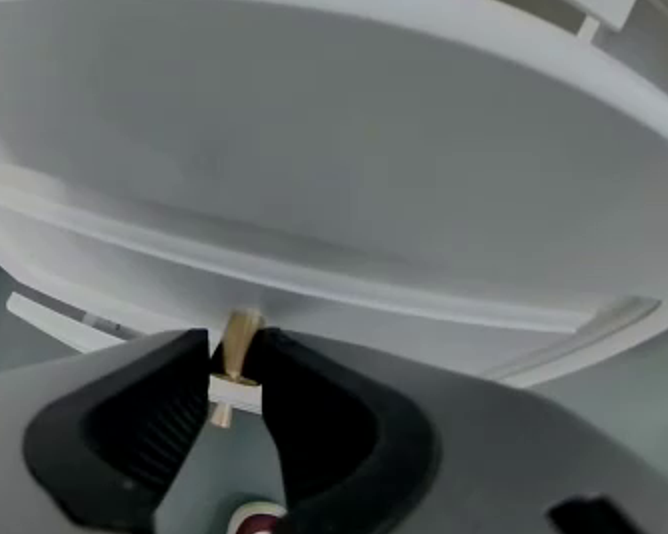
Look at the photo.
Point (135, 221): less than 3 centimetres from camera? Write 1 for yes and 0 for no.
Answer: 0
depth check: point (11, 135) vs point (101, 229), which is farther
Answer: point (101, 229)
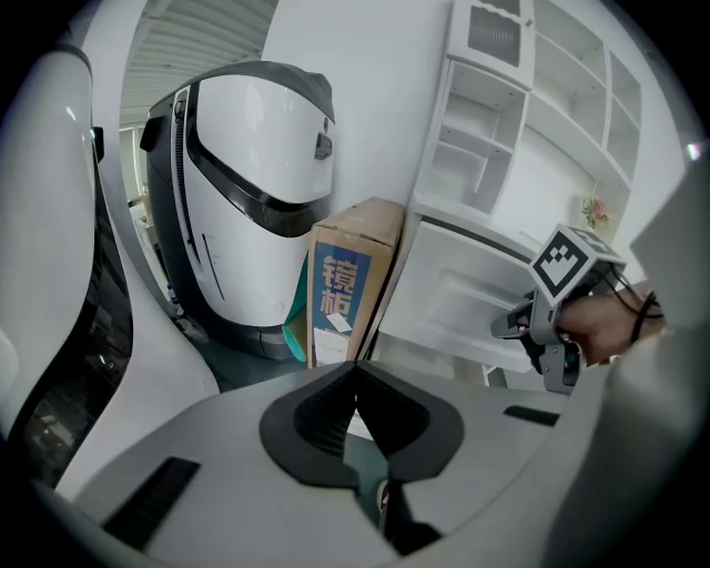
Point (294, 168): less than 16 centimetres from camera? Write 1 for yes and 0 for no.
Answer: 0
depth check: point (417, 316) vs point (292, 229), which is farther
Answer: point (292, 229)
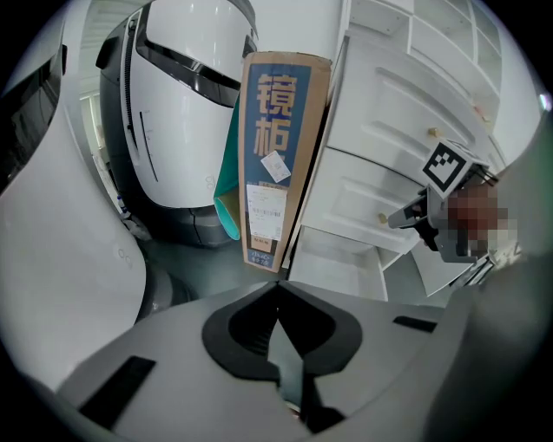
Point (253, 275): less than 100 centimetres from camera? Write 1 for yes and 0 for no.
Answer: 1
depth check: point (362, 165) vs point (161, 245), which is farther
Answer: point (161, 245)
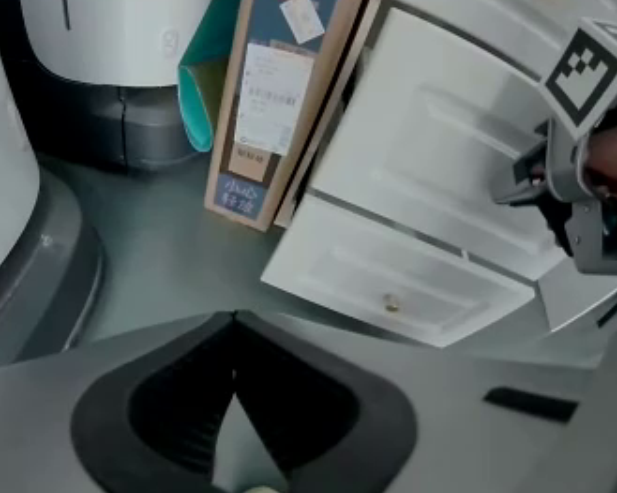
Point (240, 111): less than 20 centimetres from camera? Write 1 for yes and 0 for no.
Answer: 0
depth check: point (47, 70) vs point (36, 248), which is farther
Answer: point (47, 70)
